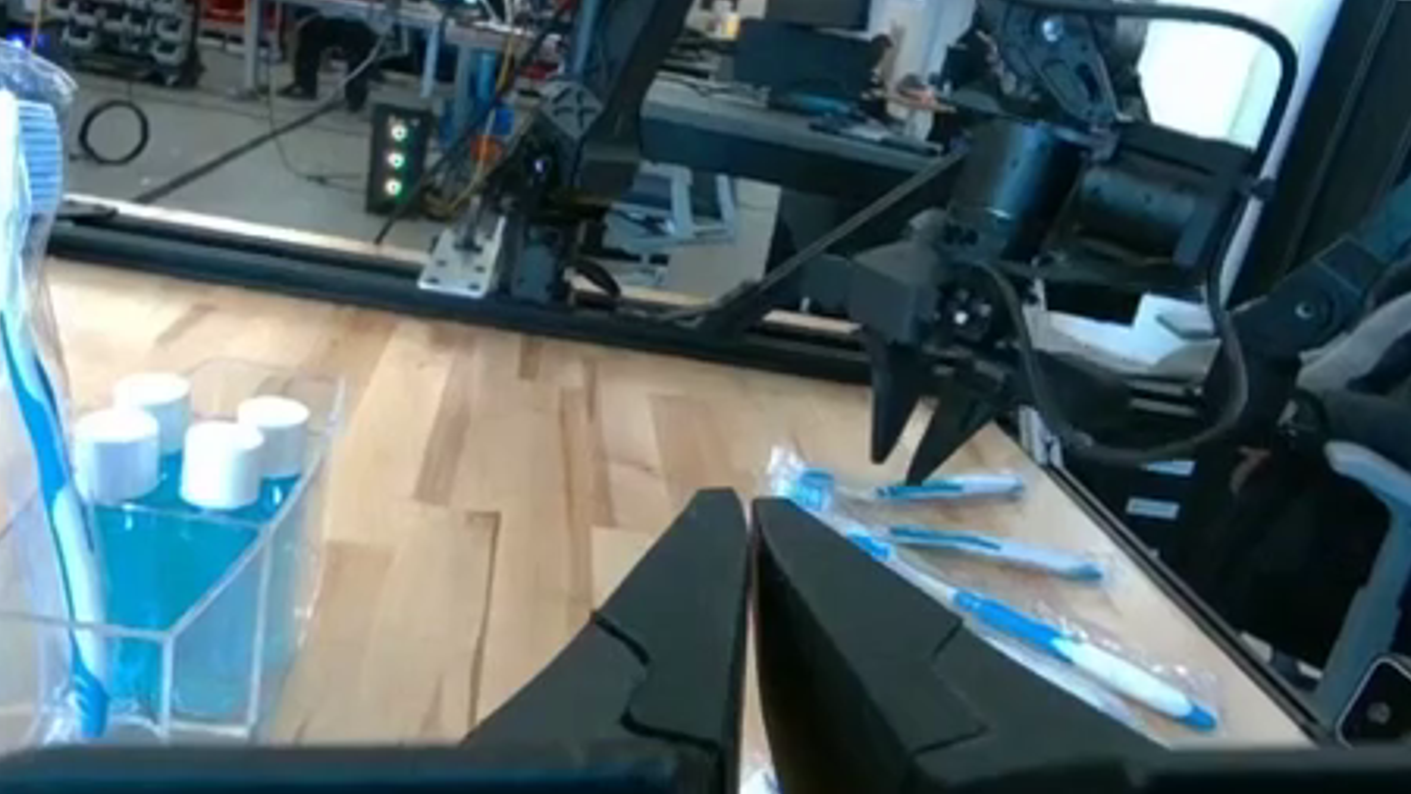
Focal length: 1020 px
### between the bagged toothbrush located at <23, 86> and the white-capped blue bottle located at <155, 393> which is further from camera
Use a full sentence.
Between the bagged toothbrush located at <23, 86> and the white-capped blue bottle located at <155, 393>, the more distant from the lens is the white-capped blue bottle.

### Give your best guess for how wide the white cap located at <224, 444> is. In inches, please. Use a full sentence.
The estimated width of the white cap located at <224, 444> is 1 in.

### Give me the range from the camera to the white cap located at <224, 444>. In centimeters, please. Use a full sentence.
The estimated depth of the white cap located at <224, 444> from the camera is 32 cm.

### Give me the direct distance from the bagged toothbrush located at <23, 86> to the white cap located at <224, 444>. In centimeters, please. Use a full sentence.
Going straight from the bagged toothbrush located at <23, 86> to the white cap located at <224, 444> covers 12 cm.

